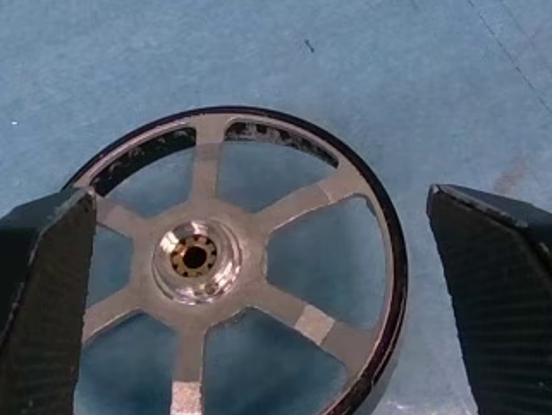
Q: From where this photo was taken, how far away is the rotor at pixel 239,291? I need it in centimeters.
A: roughly 13.7 centimeters
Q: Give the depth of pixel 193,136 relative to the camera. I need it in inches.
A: roughly 6.4 inches
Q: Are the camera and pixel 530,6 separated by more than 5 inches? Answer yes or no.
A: yes
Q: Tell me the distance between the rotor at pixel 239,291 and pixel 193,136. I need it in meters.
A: roughly 0.044 meters
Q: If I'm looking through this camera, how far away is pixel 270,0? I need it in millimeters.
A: roughly 196 millimeters
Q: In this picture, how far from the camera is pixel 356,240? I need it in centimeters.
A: roughly 17.3 centimeters
